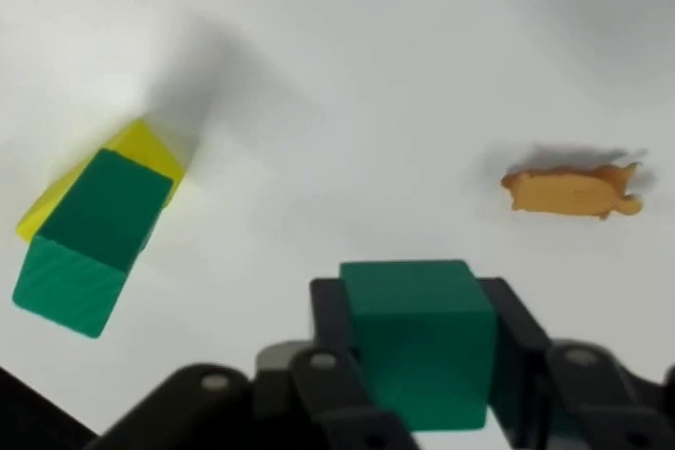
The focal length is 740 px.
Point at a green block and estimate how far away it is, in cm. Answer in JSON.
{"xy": [422, 312], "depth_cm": 14.5}
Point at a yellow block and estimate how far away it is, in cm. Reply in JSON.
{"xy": [135, 143], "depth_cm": 28.1}
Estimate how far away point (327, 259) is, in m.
0.316
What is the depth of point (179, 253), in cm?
32.3
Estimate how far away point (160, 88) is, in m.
0.283
